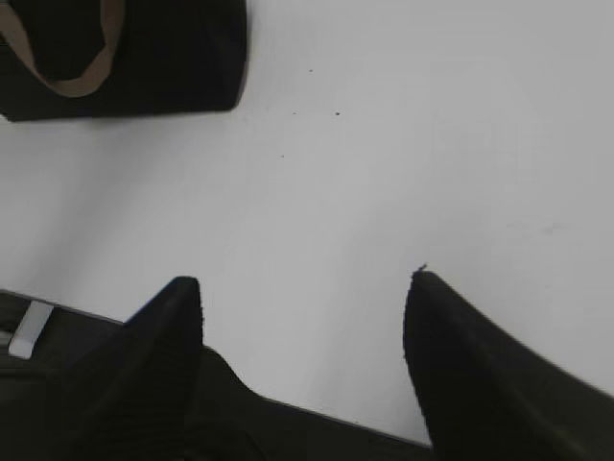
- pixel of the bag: <144, 58>
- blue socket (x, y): can't see any blue socket
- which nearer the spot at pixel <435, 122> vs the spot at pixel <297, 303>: the spot at pixel <297, 303>
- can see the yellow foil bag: NO
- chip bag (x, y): not found
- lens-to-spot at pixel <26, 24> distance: 39.6 cm
